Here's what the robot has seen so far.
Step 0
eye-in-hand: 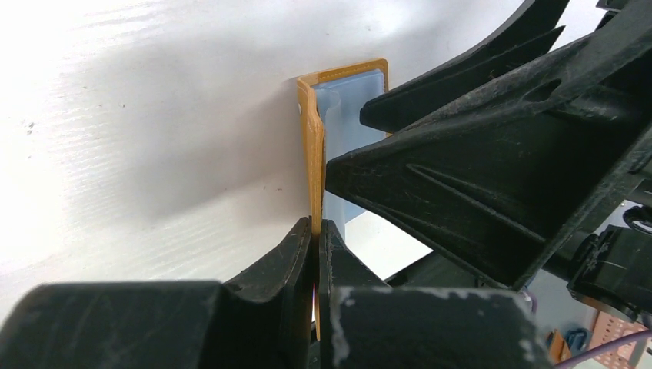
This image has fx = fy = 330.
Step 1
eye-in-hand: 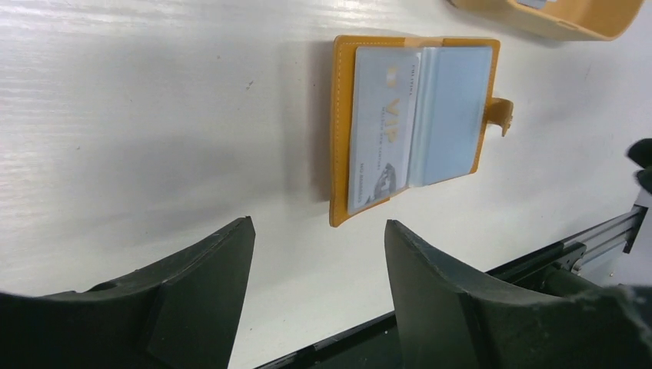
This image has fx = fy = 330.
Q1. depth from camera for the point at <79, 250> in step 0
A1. about 16.6 centimetres

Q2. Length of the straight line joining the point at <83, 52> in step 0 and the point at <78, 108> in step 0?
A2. about 2.5 centimetres

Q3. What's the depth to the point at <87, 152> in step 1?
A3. about 14.2 centimetres

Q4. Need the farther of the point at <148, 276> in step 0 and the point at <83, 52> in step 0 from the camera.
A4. the point at <148, 276> in step 0

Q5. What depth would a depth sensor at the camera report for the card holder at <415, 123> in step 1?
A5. about 22.0 centimetres

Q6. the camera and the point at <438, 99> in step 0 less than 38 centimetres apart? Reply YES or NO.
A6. YES

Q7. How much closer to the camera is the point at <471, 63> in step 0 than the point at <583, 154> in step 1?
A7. 22.1 centimetres

